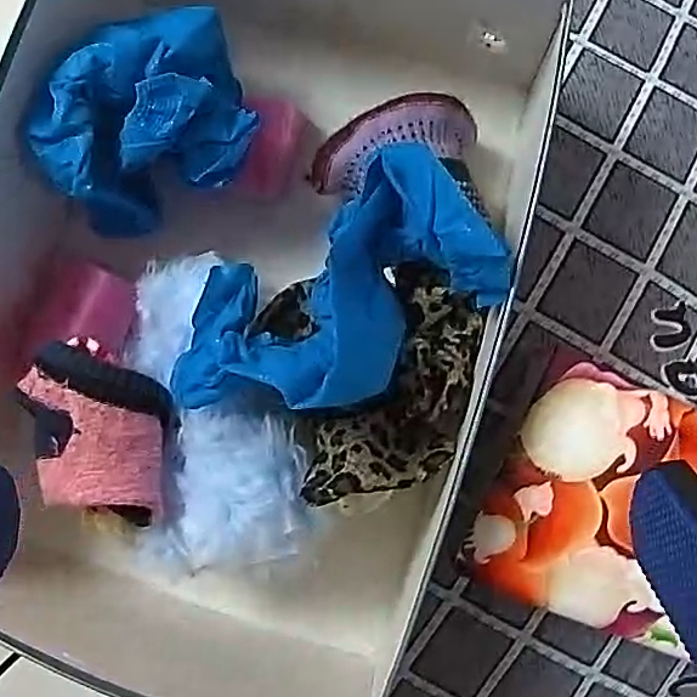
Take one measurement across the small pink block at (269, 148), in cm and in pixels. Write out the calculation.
Real size ≈ 4.7 cm
Endpoints: (259, 200), (279, 99)
Size in the image = √((279 − 259)² + (200 − 99)²) = 103 px
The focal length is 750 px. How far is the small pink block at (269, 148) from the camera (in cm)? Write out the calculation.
Distance from the camera = focal length × real size ÷ size in the image = 750 × 4.7 ÷ 103 = 34.2 cm
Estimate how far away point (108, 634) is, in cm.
26.4
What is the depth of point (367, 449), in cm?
25.4
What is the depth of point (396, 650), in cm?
22.0
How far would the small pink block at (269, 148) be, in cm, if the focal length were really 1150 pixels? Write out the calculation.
Distance from the camera = focal length × real size ÷ size in the image = 1150 × 4.7 ÷ 103 = 52.5 cm
